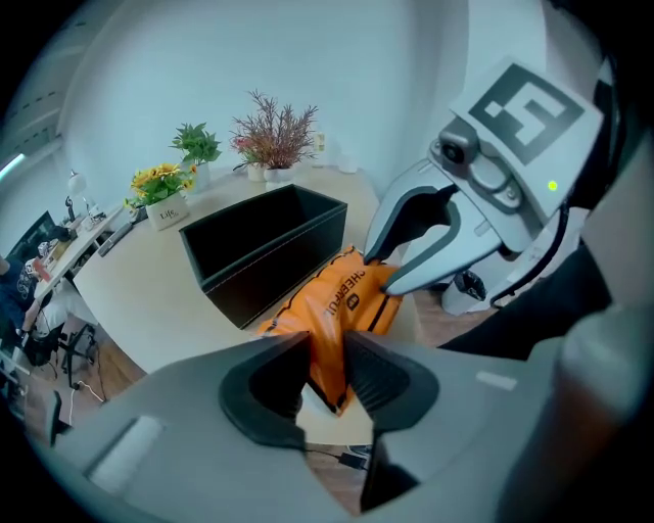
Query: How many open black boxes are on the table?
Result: There is one open black box on the table.
Query: Compute the depth of pixel column 192, row 323 in camera coordinates. Tell me briefly.
Result: It's roughly 17.2 cm from the lens.
Query: What distance is the orange wrapper near column 338, row 306 from the camera at? Tell me briefly.
Result: 11.5 cm, roughly.
Query: Which is at less depth: pixel column 294, row 177 or pixel column 422, row 130? Tell me briefly.
Result: The closer one is pixel column 294, row 177.
Query: How far away does pixel column 190, row 267 sit from the point where this was shot? Tell me briefly.
Result: About 24.3 cm.
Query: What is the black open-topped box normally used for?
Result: Storing or holding things
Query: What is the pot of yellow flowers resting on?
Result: The pot of yellow flowers is on the table.
